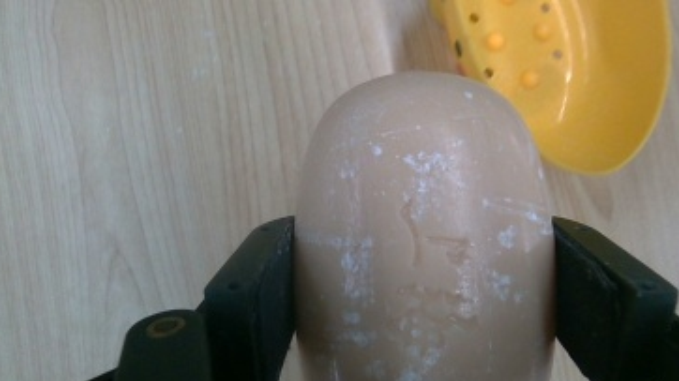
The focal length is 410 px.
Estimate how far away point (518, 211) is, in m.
0.072
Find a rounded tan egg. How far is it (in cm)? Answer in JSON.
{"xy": [424, 239], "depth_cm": 6.9}
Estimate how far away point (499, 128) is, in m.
0.076
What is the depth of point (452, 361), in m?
0.068
